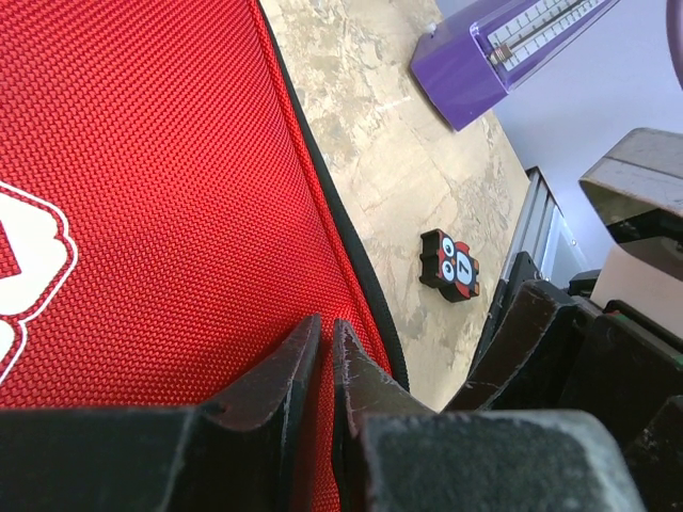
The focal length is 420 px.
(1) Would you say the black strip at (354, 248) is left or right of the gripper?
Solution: right
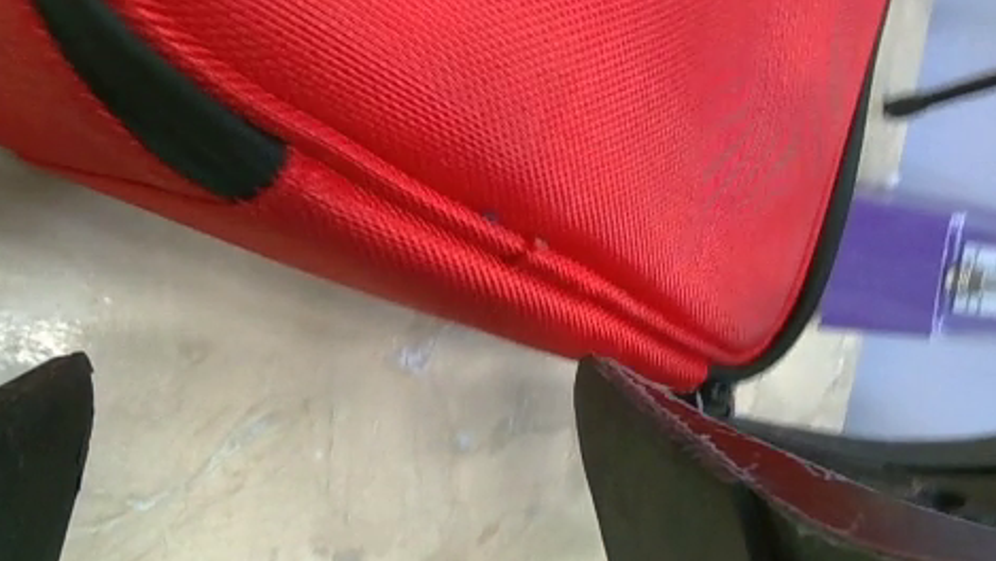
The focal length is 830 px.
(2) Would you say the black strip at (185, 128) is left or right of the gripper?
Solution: left
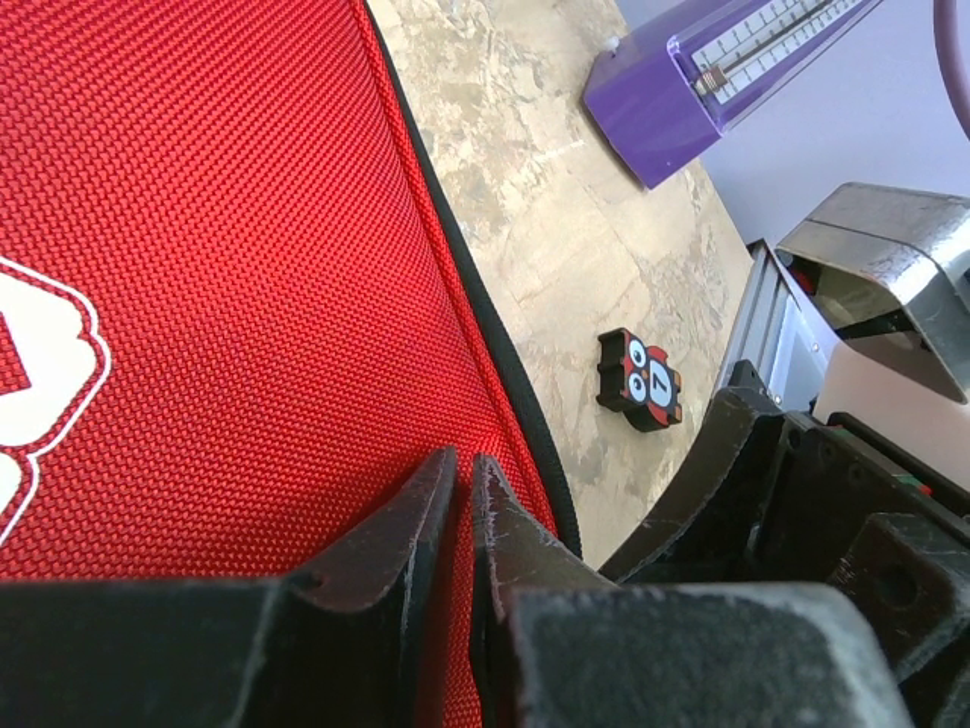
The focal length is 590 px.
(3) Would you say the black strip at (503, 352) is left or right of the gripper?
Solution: right
